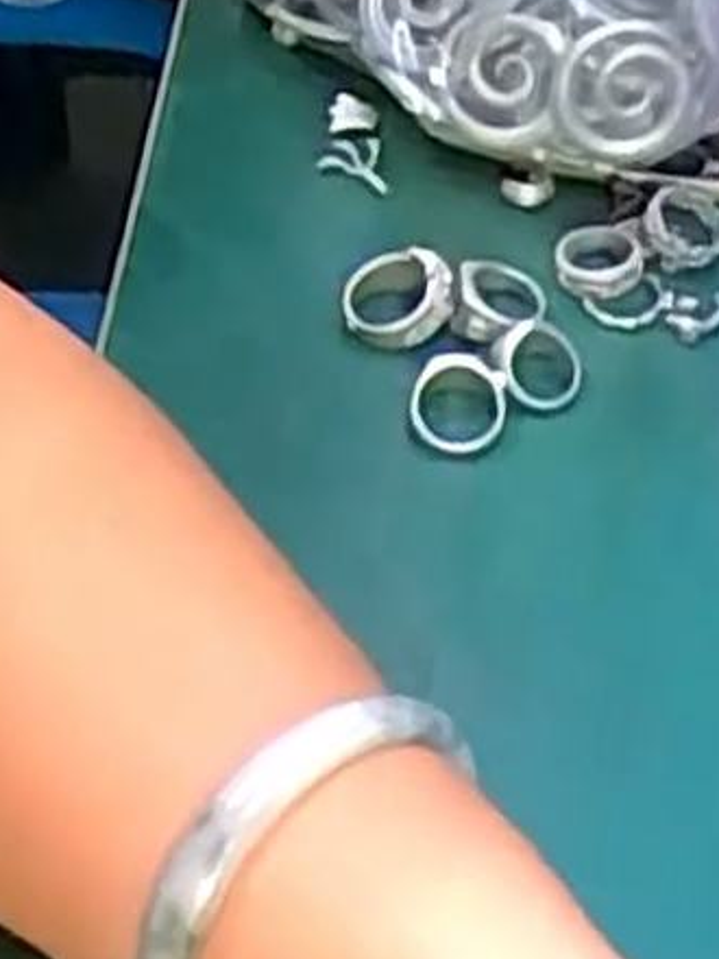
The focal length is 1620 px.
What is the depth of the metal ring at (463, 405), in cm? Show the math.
Endpoints: (456, 350), (456, 461)
True span: about 2.7 cm
Apparent span = 461 - 350 = 111 px
Distance = focal length * true span / apparent span = 1620 * 2.7 / 111 = 39.4 cm
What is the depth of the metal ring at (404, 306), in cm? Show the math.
Endpoints: (339, 299), (455, 299)
True span: about 2.9 cm
Apparent span = 455 - 339 = 116 px
Distance = focal length * true span / apparent span = 1620 * 2.9 / 116 = 40.5 cm
